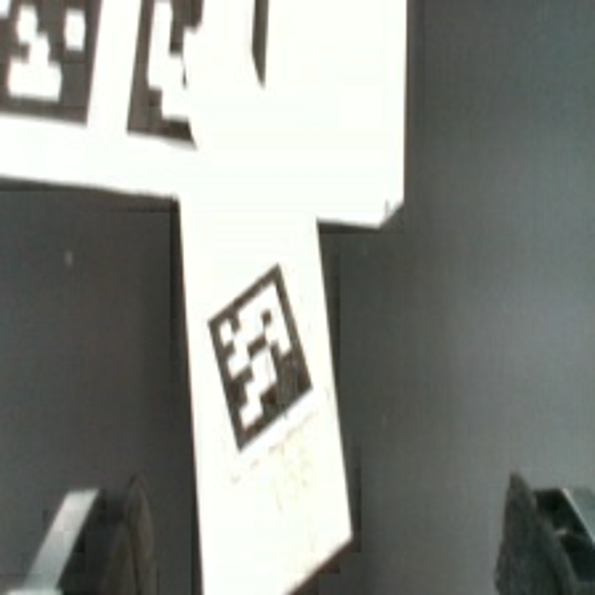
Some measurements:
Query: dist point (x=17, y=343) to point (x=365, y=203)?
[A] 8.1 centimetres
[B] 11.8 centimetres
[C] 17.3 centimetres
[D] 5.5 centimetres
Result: B
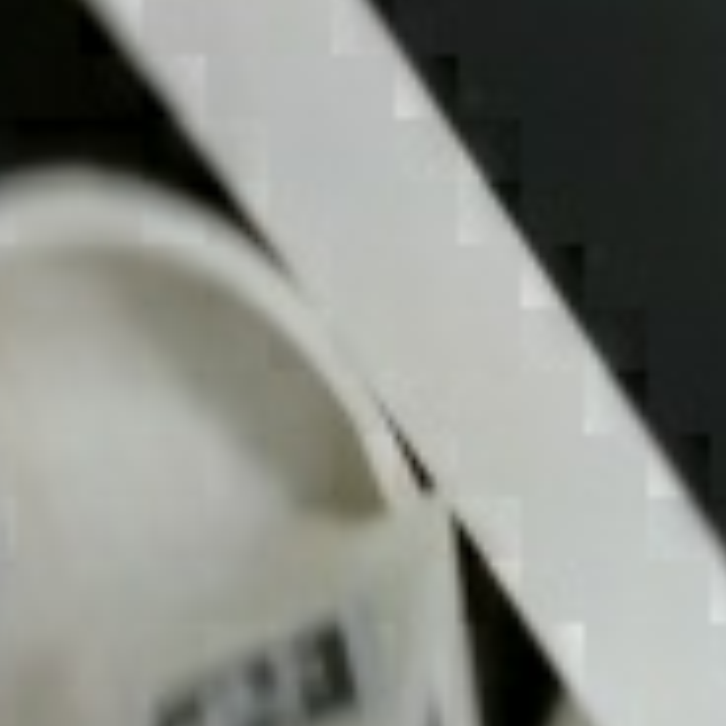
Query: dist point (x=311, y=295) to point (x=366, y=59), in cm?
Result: 1.7 centimetres.
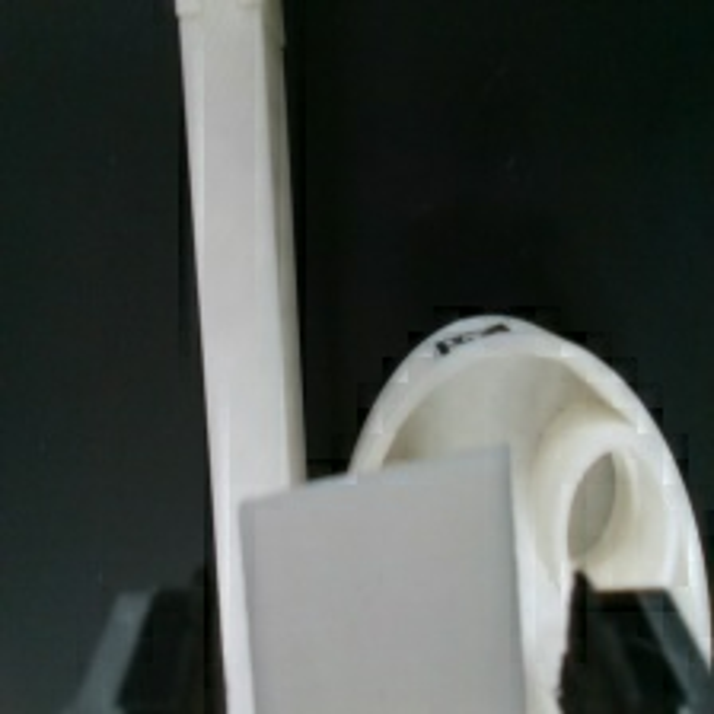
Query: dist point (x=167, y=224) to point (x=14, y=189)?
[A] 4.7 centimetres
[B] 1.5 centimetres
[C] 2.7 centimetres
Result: A
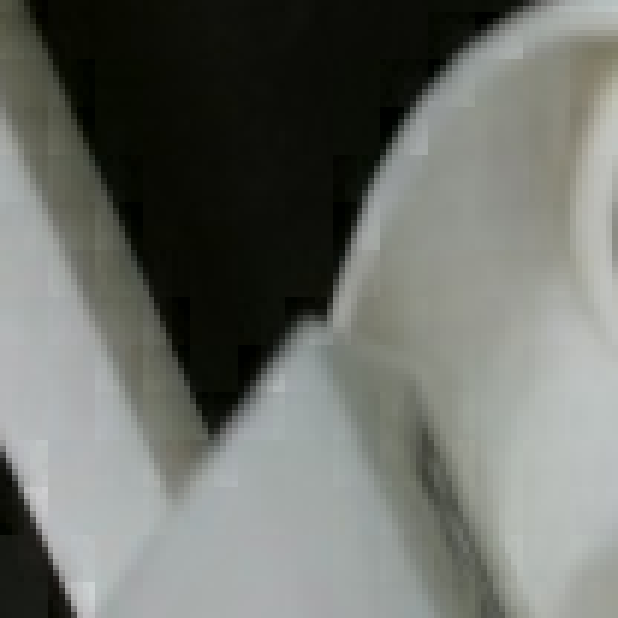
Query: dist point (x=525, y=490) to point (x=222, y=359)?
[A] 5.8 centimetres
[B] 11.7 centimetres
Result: A
